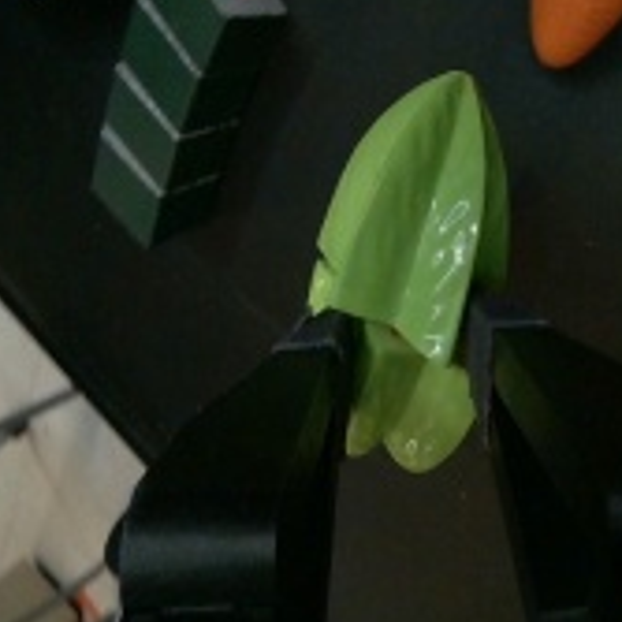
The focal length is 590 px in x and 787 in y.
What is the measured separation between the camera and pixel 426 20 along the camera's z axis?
8.73 inches

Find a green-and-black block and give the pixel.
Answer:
(184, 72)

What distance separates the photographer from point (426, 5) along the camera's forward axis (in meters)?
0.220

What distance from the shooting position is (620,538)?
0.069m

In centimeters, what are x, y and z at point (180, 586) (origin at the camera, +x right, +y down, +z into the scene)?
(-1.5, 2.5, 7.4)

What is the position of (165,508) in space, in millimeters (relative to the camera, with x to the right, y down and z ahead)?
(-18, 18, 77)

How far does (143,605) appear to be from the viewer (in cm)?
7.5

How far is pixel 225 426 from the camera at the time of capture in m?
0.091

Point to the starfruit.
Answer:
[411,229]

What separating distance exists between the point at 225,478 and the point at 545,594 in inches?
2.38

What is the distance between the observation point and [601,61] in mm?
192

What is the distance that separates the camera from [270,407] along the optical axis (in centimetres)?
9.5

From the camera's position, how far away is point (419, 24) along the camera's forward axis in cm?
22.4
